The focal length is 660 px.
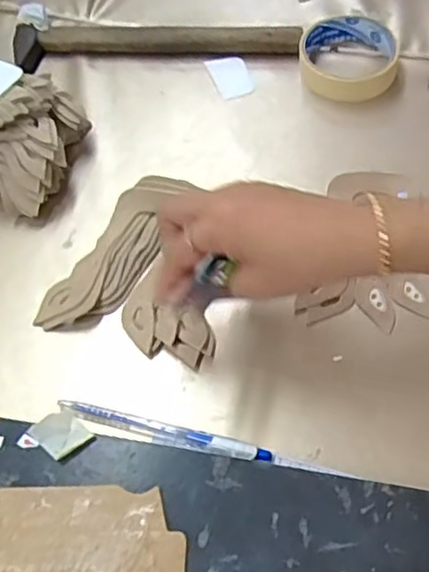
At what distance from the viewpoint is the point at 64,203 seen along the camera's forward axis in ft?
1.728

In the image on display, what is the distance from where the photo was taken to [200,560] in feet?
1.172

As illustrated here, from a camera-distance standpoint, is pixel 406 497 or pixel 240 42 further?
pixel 240 42

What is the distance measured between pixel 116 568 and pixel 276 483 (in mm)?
94

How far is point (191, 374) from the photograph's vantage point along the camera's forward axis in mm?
439

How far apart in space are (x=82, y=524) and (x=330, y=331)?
7.58 inches

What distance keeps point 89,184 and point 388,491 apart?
32.5cm

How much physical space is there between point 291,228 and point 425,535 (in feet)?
0.605

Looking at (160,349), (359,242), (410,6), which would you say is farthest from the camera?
(410,6)

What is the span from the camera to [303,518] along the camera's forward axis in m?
0.361

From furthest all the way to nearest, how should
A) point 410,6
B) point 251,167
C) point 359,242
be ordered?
point 410,6, point 251,167, point 359,242

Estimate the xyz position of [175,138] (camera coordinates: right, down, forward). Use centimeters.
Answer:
(-3.0, -12.1, 55.1)

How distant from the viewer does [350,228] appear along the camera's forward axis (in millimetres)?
360

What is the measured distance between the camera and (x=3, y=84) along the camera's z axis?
0.498 m

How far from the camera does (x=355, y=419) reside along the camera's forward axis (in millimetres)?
412

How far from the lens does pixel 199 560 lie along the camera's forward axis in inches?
14.06

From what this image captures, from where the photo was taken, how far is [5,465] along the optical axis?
39.6 cm

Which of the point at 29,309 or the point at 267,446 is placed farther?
the point at 29,309

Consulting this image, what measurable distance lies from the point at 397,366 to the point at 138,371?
0.172m

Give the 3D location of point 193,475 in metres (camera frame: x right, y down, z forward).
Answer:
(-0.010, 0.109, 0.380)

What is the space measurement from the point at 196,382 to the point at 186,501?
85 millimetres

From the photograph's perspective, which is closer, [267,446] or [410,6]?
[267,446]

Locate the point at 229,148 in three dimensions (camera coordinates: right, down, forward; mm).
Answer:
(14, -112, 542)
